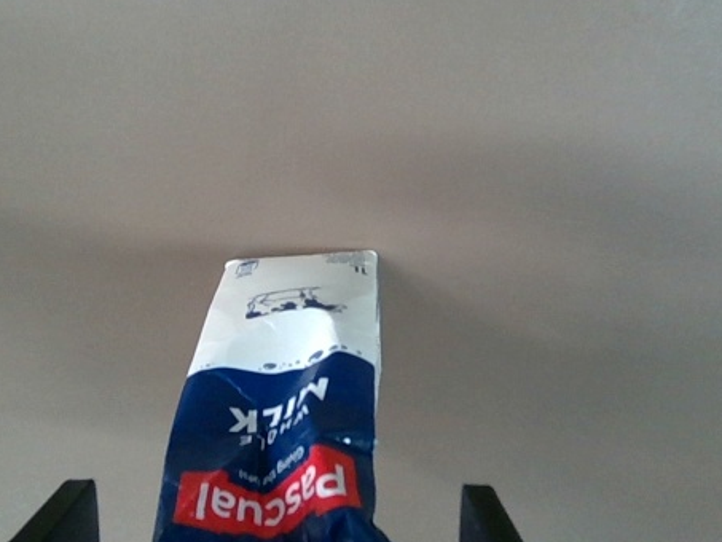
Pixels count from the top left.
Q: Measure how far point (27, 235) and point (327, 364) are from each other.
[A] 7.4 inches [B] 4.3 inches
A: A
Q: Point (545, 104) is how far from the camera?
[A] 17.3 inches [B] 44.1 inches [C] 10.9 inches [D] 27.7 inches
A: C
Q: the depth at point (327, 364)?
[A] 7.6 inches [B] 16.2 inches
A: A
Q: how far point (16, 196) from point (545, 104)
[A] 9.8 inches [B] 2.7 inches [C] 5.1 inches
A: A
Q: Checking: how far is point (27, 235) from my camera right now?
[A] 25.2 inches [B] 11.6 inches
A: B
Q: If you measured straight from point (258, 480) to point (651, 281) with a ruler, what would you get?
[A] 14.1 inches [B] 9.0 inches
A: B
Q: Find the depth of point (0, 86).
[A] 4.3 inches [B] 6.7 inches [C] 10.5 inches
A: C
